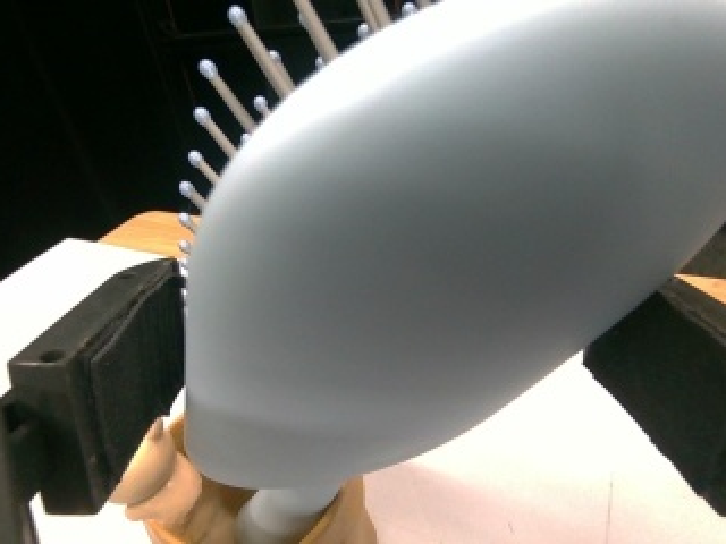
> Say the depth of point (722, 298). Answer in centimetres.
32.9
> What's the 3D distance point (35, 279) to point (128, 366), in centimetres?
45.5
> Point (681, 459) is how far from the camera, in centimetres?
7.6
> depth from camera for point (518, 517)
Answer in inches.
8.4
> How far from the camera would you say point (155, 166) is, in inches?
54.6
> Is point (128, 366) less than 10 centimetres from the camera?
Yes
